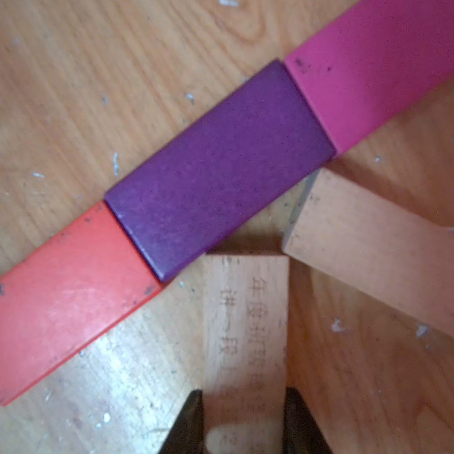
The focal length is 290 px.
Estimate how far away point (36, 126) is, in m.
0.094
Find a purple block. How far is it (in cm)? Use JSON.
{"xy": [257, 144], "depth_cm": 7.8}
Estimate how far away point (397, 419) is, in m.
0.099
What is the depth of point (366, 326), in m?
0.097
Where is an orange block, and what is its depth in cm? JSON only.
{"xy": [84, 281], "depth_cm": 8.3}
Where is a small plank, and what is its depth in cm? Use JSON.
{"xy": [349, 234], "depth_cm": 8.1}
